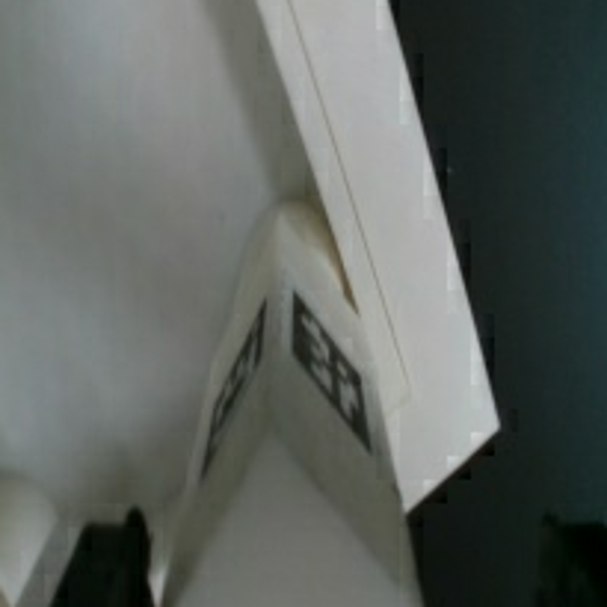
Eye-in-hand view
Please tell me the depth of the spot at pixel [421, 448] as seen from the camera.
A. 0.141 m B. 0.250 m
A
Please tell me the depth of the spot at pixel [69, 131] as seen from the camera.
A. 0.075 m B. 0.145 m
B
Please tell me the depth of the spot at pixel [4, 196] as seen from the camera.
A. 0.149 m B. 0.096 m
A
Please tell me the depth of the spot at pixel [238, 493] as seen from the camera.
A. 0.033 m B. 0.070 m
B
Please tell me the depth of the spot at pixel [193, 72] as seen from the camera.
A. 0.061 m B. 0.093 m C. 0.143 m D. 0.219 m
C
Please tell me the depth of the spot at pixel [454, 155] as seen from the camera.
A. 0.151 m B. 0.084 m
A
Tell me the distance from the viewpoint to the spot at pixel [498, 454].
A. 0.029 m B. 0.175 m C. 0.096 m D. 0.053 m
B
